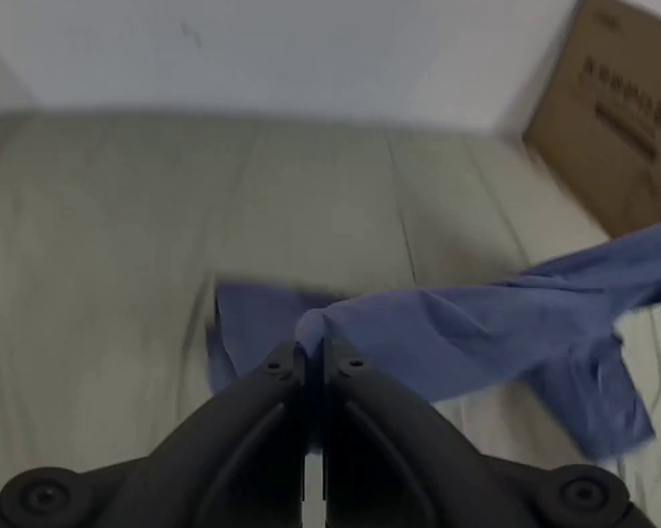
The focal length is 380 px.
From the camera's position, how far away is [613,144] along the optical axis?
70.7cm

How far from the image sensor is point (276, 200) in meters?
0.572

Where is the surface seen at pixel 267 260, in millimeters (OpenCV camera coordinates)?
(-80, -4, 488)

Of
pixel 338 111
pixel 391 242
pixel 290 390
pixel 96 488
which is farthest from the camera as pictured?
pixel 338 111

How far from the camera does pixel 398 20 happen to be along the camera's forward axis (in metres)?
0.667

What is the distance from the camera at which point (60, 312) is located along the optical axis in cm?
36.1

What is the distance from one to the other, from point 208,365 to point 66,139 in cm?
52.1

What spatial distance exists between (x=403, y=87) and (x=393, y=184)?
0.968ft

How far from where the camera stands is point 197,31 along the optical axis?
601 mm

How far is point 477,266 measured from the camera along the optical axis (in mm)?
562

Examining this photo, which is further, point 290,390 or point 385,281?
point 385,281

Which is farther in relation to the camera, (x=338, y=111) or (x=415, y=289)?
(x=338, y=111)

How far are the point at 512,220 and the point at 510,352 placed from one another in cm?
58.8

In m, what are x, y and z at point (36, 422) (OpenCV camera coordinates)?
(-0.272, 0.169, 0.277)

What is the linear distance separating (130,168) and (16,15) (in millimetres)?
438

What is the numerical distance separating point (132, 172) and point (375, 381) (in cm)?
58.5

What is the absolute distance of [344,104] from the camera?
79.7 cm

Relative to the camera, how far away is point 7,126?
1.803 feet

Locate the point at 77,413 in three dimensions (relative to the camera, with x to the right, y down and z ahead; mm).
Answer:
(-235, 156, 300)

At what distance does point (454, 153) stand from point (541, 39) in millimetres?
402

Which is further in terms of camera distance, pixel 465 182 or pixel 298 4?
pixel 465 182

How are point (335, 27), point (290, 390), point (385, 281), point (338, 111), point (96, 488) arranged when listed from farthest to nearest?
point (338, 111)
point (335, 27)
point (385, 281)
point (290, 390)
point (96, 488)

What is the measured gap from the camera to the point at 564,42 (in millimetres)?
769
